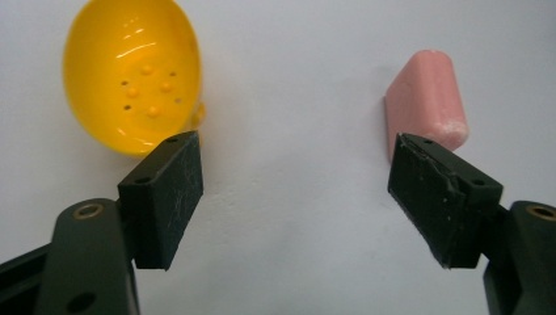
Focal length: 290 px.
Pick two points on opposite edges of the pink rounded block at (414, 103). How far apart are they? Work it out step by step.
Real size ≈ 5.9 cm
Edge pixels: (384, 108), (461, 97)
Apparent size = sqrt((461 - 384)^2 + (108 - 97)^2) = 78 px
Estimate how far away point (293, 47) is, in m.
0.26
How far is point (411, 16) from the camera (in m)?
0.31
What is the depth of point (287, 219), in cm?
18.4
